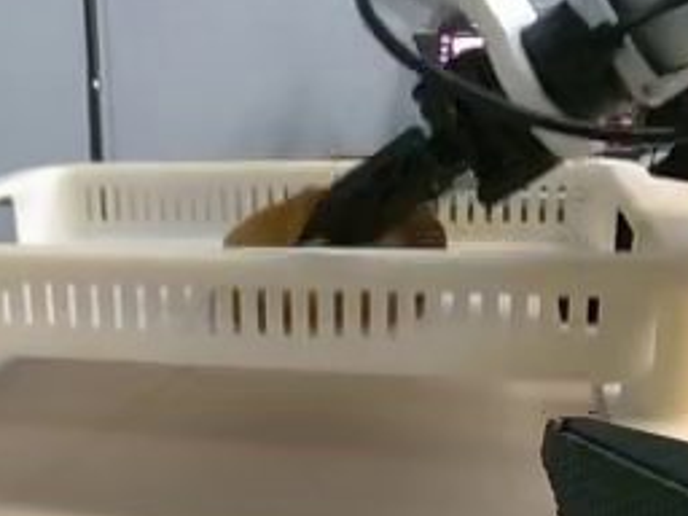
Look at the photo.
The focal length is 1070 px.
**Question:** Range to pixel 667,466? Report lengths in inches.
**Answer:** 3.4 in

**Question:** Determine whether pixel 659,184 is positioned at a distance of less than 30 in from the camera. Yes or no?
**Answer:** yes

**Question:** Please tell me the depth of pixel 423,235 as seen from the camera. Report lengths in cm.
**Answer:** 46.5 cm

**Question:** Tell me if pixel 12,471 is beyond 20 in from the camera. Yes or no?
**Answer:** no

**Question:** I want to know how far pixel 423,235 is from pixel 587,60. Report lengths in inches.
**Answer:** 4.0 in

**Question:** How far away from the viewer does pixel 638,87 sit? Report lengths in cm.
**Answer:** 40.2 cm

